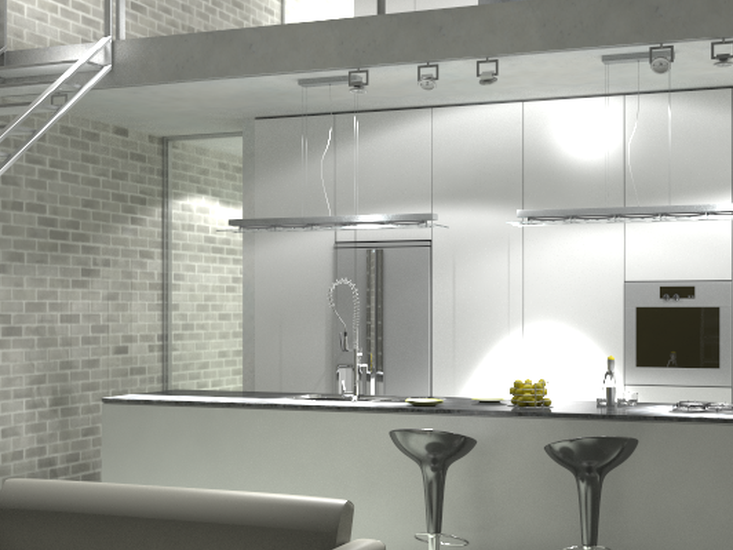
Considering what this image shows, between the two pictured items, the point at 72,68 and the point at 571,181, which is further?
the point at 571,181

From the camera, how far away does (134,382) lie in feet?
32.6

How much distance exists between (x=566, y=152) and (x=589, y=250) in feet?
2.28

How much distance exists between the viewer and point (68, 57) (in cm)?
821

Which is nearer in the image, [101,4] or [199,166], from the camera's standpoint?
[101,4]

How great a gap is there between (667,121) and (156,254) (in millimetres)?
4394

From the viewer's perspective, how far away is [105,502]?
5.58 meters

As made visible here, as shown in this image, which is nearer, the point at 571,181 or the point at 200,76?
the point at 200,76

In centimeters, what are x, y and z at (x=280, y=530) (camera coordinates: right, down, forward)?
(-37, 110, 522)

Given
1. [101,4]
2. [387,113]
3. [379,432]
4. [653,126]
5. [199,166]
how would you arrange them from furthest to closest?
[199,166]
[101,4]
[387,113]
[653,126]
[379,432]

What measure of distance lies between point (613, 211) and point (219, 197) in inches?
161

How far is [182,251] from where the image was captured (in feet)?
33.8

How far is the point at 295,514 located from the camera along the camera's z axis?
523 cm

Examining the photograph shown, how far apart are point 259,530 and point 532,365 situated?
366cm

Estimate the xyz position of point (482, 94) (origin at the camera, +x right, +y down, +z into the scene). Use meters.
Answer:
(0.80, -1.23, 8.40)

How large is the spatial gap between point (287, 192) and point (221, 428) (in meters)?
2.52

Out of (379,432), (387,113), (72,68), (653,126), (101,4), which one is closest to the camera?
(379,432)

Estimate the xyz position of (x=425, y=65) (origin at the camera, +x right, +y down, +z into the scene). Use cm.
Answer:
(35, -124, 729)

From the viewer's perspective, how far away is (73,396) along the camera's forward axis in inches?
360

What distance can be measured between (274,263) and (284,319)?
0.43 meters

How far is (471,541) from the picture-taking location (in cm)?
667

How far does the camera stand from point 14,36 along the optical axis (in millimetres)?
8577

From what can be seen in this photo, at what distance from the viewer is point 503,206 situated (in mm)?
8613
